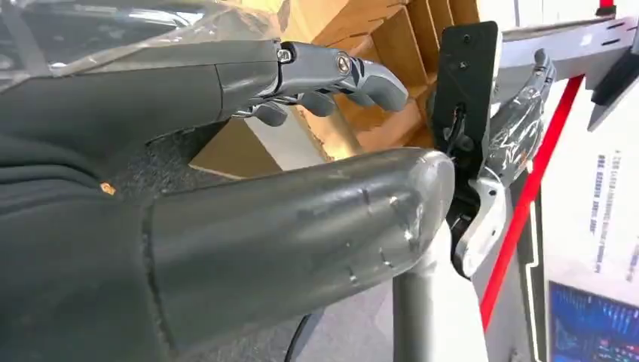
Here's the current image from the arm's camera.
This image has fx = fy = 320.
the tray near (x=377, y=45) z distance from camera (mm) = 383
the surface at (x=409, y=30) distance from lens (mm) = 346
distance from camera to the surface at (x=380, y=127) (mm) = 437
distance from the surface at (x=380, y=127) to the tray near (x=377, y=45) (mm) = 104
